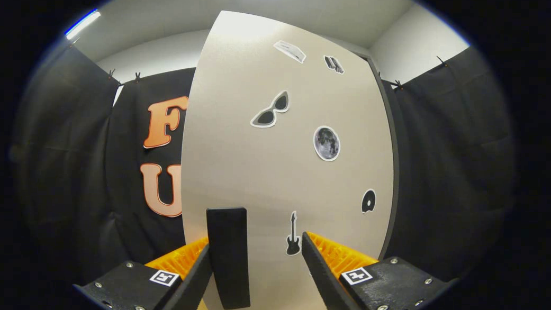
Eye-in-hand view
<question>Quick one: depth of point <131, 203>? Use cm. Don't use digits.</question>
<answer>sixty-five centimetres</answer>
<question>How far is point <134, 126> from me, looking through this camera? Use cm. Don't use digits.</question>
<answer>seventy-one centimetres</answer>
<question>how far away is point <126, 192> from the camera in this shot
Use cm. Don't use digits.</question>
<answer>sixty-five centimetres</answer>
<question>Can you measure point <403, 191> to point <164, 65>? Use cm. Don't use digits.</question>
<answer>one hundred ninety centimetres</answer>
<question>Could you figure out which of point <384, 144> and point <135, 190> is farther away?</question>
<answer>point <135, 190></answer>
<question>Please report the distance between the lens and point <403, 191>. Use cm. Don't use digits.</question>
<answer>seventy-six centimetres</answer>
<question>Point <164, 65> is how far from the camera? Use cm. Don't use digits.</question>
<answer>ninety-eight centimetres</answer>
